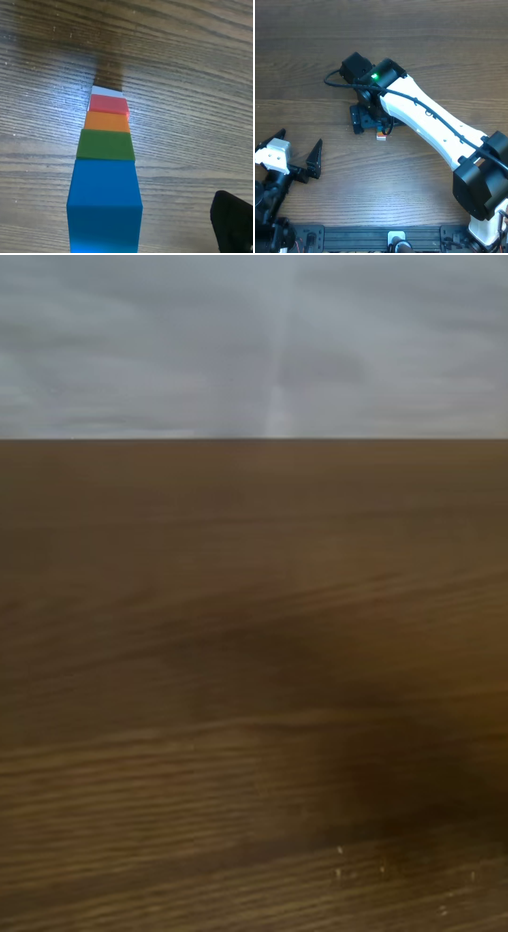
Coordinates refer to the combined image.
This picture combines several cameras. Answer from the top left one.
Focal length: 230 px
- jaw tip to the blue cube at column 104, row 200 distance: 0.013 metres
